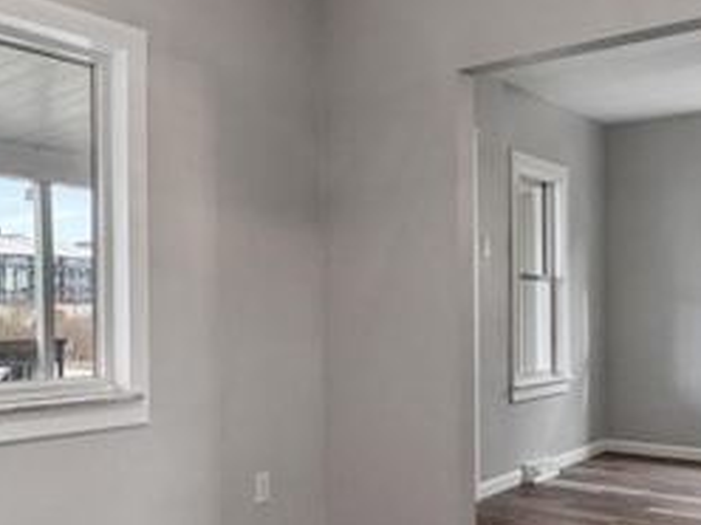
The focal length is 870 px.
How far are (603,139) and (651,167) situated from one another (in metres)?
0.42

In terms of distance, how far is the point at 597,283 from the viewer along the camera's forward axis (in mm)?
7003

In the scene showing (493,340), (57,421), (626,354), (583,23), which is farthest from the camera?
(626,354)

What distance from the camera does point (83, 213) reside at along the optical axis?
3.12 m

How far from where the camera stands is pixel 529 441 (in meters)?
5.92

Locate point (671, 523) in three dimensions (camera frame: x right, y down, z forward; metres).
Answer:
(1.67, 1.39, 4.73)

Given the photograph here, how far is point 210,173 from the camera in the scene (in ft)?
11.3

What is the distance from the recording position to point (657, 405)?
22.6 ft

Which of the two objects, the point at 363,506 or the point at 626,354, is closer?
the point at 363,506

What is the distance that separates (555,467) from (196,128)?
12.9 ft

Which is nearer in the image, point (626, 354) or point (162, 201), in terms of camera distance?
point (162, 201)

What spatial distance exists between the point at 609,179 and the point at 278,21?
13.4ft

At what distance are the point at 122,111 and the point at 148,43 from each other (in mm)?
290

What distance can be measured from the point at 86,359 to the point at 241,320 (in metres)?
0.71

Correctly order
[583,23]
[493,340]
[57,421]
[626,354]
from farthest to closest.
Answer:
[626,354] > [493,340] > [583,23] > [57,421]

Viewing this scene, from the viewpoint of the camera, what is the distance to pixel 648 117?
22.5 ft

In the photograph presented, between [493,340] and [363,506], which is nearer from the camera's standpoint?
[363,506]

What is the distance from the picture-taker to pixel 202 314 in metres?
3.36

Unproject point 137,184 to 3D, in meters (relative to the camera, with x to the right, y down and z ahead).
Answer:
(-0.78, -0.28, 3.11)

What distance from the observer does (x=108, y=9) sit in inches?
120

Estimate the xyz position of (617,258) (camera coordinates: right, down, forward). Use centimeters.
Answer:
(204, -1, 712)

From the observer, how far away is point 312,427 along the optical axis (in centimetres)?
389

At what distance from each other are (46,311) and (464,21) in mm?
2014
